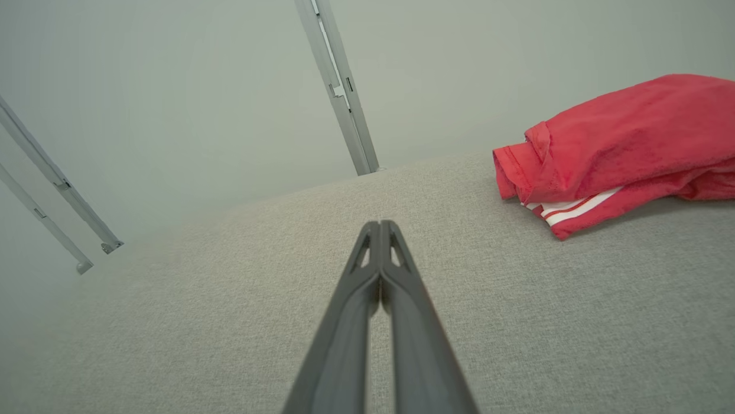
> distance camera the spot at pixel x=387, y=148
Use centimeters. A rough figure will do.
84 cm
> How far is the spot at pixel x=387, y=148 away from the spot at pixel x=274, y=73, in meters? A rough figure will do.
0.36 m
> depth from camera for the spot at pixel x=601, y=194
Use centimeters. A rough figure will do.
26 cm
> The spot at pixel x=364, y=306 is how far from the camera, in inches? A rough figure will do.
3 in
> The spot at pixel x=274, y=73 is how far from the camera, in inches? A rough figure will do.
29 in
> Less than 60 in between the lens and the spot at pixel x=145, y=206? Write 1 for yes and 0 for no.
1
